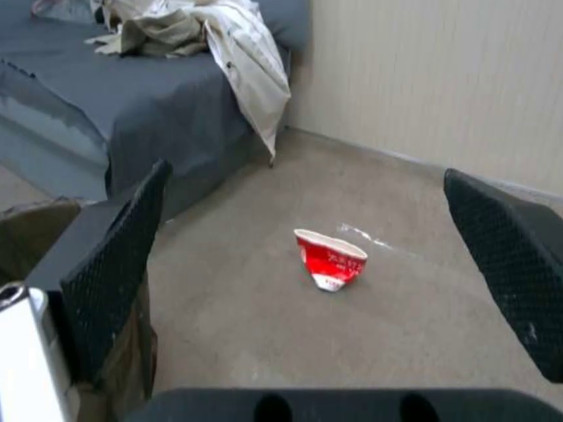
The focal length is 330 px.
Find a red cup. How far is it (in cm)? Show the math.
Pixel: (334, 261)
Edges: (300, 255), (360, 273)
Size in pixels = √((360 - 300)² + (273 - 255)²) = 63 px
True size ≈ 13.1 cm
Distance from the camera = focal length × true size / size in pixels = 330 × 13.1 / 63 = 68.6 cm
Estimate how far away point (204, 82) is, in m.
0.84
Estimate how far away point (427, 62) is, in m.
1.03
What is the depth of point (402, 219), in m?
0.90
